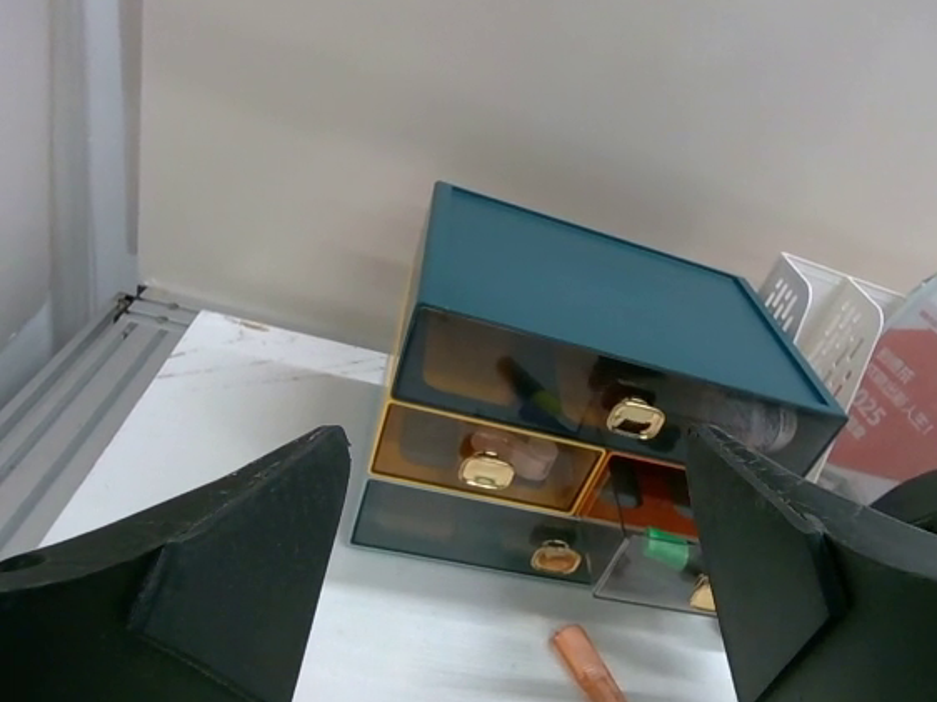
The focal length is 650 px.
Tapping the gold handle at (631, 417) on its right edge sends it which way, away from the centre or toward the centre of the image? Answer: Toward the centre
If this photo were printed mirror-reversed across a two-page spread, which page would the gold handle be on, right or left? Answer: Left
